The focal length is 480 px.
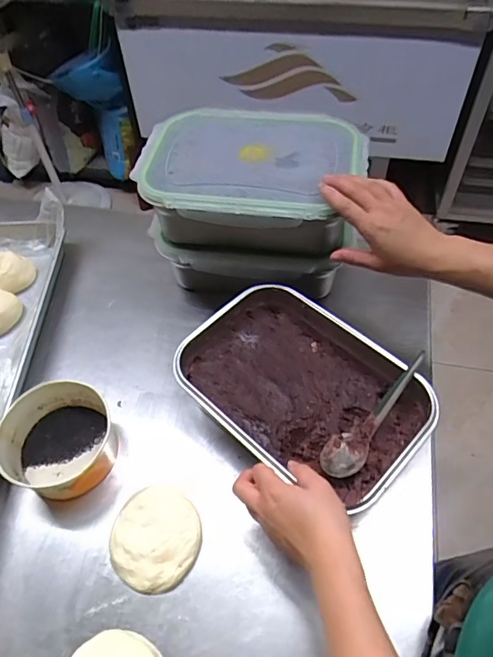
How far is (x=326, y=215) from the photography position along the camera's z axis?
575mm

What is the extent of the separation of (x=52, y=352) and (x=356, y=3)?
1.573 meters

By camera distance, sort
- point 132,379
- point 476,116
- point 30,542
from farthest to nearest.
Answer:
point 476,116 > point 132,379 > point 30,542

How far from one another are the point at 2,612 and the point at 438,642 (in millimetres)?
449

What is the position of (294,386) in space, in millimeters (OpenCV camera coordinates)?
(60, 71, 594)

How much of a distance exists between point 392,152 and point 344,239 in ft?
4.423

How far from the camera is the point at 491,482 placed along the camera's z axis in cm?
141.2

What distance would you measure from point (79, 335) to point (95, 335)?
23 millimetres

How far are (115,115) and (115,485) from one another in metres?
2.174

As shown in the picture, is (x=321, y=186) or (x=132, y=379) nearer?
(x=321, y=186)

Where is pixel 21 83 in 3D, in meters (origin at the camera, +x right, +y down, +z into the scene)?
(-1.014, -1.105, 2.167)

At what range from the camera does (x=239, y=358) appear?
62.6 centimetres

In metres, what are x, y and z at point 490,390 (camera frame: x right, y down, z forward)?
(0.828, 0.209, 1.637)

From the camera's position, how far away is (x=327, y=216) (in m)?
0.577

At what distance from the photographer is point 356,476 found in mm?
539

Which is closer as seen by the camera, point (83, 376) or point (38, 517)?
point (38, 517)

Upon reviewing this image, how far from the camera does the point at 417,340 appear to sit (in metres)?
0.691

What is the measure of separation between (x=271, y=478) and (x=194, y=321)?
323mm

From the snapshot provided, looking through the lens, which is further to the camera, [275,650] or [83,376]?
[83,376]

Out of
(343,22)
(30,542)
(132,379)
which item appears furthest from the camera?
(343,22)

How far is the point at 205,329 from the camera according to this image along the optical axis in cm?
60.2

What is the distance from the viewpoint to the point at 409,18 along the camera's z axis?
67.36 inches

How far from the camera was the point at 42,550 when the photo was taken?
1.813ft
